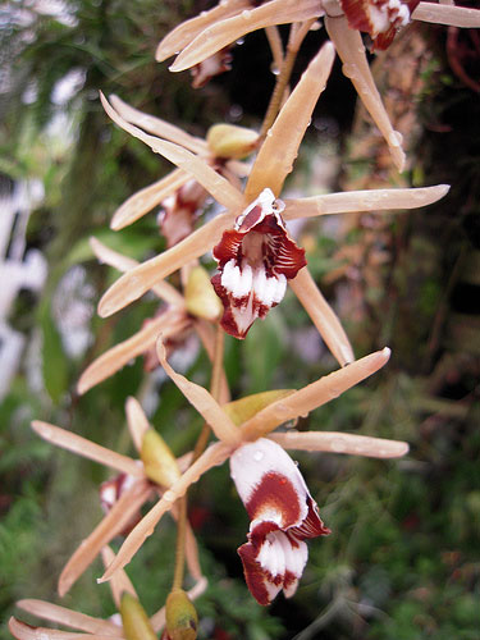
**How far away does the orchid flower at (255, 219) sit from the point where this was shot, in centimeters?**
Approx. 9.4 cm.

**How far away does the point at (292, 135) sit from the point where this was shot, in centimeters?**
Approx. 9.7 cm.

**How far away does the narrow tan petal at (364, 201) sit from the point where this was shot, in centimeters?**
Approx. 10.0 cm.

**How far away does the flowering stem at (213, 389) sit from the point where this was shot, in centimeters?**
Approx. 11.6 cm.

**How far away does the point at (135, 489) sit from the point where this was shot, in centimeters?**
Approx. 11.9 cm.

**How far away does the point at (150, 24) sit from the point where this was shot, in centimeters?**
Approx. 15.6 cm.

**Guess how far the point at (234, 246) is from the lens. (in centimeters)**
Approx. 9.4 cm.

